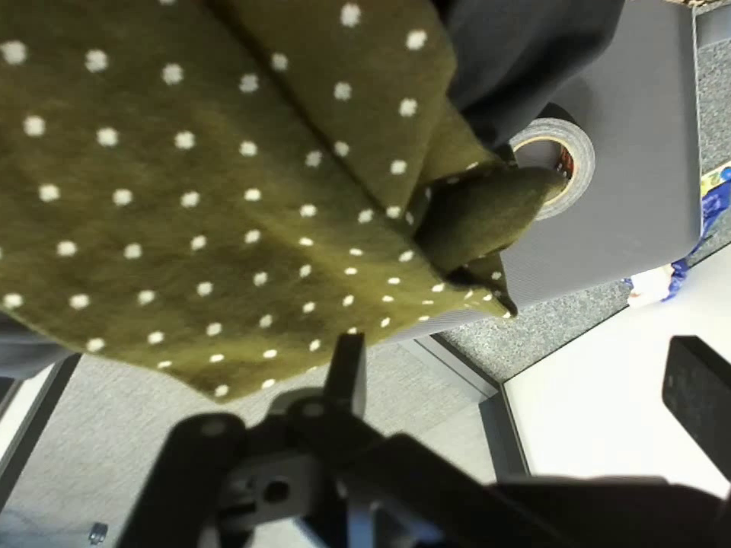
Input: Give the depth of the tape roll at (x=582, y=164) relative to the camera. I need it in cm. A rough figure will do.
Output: 57 cm
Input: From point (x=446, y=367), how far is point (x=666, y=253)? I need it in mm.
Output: 1433 mm
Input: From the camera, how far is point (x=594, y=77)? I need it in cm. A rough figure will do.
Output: 56 cm
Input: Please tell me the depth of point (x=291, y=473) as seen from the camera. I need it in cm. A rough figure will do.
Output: 11 cm
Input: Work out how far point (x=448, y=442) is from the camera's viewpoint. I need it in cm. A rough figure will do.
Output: 223 cm
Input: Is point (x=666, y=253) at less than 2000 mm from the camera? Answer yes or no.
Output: yes
